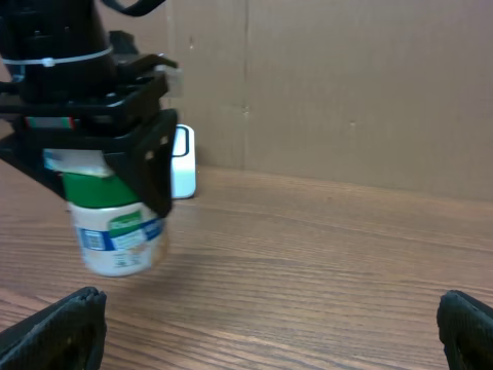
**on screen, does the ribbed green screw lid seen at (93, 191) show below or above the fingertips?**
Above.

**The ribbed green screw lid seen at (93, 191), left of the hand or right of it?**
Left.

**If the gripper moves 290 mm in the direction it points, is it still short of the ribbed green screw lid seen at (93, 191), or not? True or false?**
False.

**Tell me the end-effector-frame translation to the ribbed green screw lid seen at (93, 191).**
Left by 122 mm, then down by 24 mm, then forward by 122 mm.

